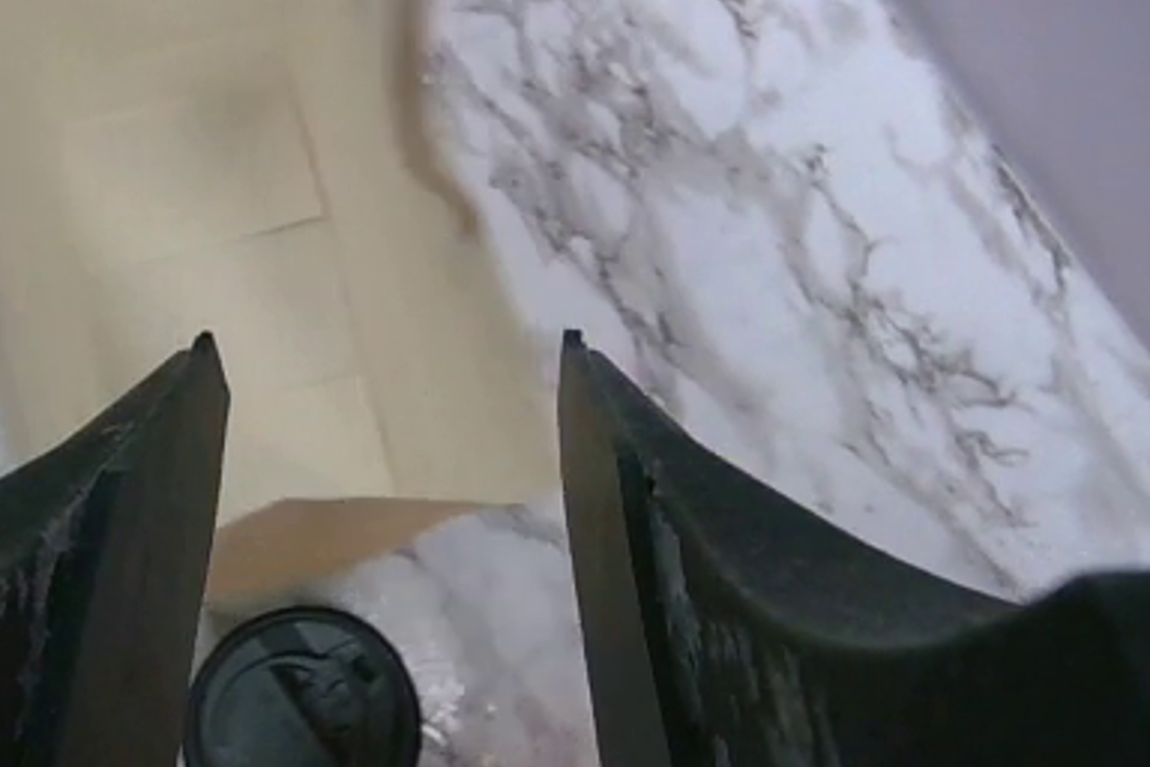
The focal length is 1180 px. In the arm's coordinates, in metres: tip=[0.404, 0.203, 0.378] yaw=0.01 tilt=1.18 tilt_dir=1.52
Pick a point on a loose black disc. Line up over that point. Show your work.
Loose black disc: pixel (300, 729)
Spot straight below the gripper: (292, 525)
Offset right in the image ≈ 0.004 m
Offset up in the image ≈ -0.078 m
Image right, in the arm's axes = (cos(yaw), sin(yaw)) = (cos(0.01), sin(0.01)) = (1.000, 0.010)
Image up, in the arm's axes = (-sin(yaw), cos(yaw)) = (-0.010, 1.000)
Move = offset right × image right + offset up × image up = 0.004 × (1.000, 0.010) + (-0.078) × (-0.010, 1.000) = (0.005, -0.078) m
Goal = tip + move = (0.404, 0.203) + (0.005, -0.078) = (0.409, 0.125) m
Distance to move = √(0.005² + (-0.078)²) = 0.078 m
Already lined up (within 0.02 m)? 0.078 ≥ 0.02, so no
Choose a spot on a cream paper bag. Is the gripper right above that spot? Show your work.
Cream paper bag: pixel (175, 67)
Spot straight below the gripper: (292, 525)
Offset right in the image ≈ -0.055 m
Offset up in the image ≈ 0.180 m
Image right, in the arm's axes = (cos(yaw), sin(yaw)) = (cos(0.01), sin(0.01)) = (1.000, 0.010)
Image up, in the arm's axes = (-sin(yaw), cos(yaw)) = (-0.010, 1.000)
Move = offset right × image right + offset up × image up = -0.055 × (1.000, 0.010) + 0.180 × (-0.010, 1.000) = (-0.057, 0.179) m
Goal = tip + move = (0.404, 0.203) + (-0.057, 0.179) = (0.347, 0.382) m
Distance to move = √((-0.057)² + 0.179²) = 0.188 m
Lined up (within 0.02 m)? 0.188 ≥ 0.02, so no
